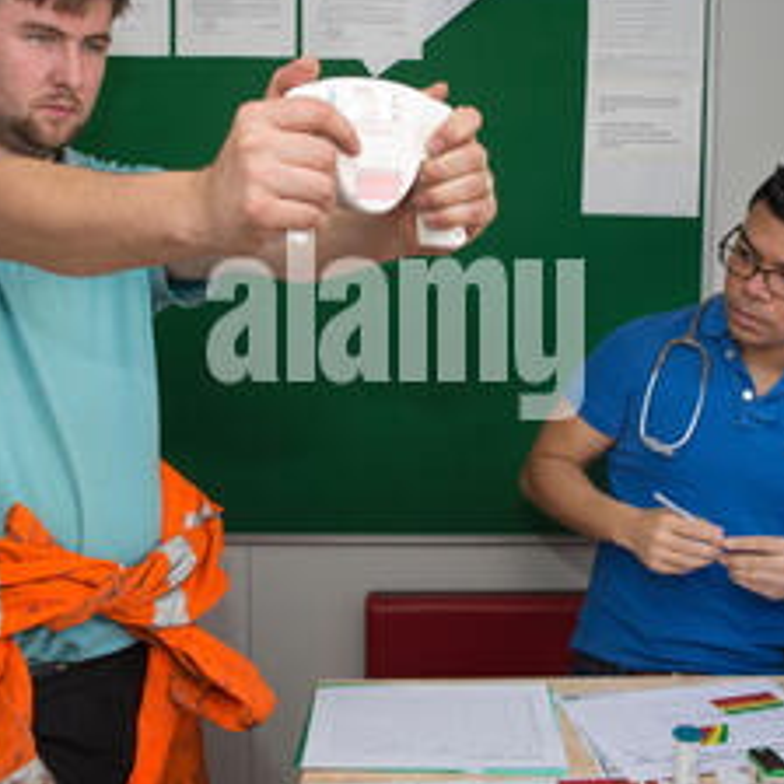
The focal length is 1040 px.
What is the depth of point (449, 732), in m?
1.366
